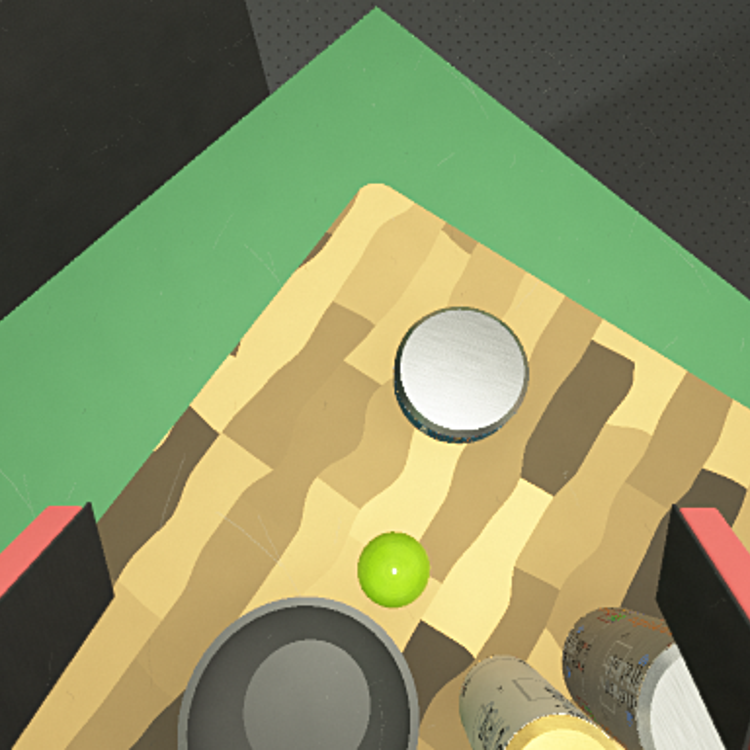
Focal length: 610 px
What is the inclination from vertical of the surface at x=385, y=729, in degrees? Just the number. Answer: 42
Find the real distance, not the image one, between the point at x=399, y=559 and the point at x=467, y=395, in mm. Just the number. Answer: 104
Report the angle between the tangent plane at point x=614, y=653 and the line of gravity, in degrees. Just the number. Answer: 0
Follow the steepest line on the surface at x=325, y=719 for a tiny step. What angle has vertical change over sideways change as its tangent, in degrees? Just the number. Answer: 0
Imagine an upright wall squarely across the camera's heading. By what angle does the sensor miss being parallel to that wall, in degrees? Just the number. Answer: 75
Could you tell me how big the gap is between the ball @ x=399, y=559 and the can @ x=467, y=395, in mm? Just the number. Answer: 62
